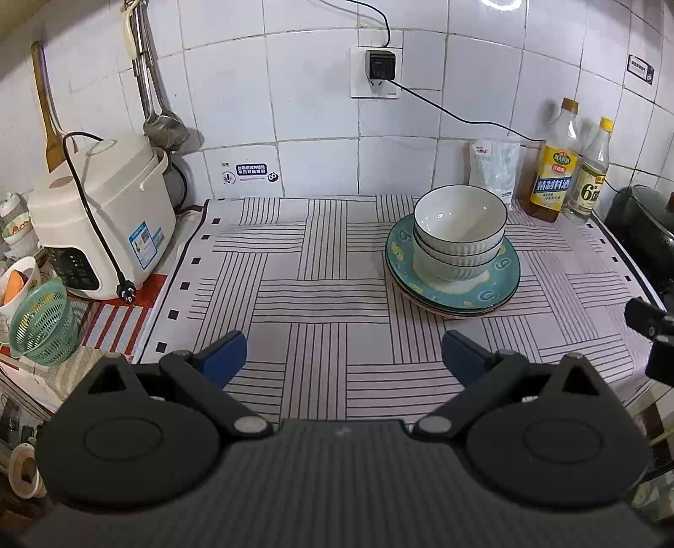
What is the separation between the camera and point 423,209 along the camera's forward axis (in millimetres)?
398

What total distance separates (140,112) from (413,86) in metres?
0.516

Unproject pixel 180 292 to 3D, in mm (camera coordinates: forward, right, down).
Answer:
(445, -247, 48)

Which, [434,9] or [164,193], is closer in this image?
[434,9]

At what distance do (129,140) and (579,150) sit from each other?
2.963 feet

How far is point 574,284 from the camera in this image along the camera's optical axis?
0.434 metres

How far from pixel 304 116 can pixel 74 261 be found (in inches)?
17.94

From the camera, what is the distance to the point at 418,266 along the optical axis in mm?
420

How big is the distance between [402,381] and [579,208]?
1.840ft

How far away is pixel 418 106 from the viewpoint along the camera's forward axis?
502 mm

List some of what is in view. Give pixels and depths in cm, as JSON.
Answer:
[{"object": "striped cloth", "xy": [320, 295], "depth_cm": 44.1}, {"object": "ribbed white bowls", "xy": [460, 228], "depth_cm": 40.3}, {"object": "teal plates", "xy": [501, 283], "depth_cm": 40.1}, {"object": "rice cooker", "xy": [101, 219], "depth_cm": 33.7}]

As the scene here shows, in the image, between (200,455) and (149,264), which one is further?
(149,264)

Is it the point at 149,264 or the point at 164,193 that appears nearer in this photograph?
the point at 149,264

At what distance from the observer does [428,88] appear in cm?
47.9

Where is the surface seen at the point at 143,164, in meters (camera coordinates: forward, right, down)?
(0.413, -0.312, -0.156)

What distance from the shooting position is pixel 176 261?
496mm

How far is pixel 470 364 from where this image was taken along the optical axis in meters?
0.105

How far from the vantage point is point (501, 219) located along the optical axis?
0.347m
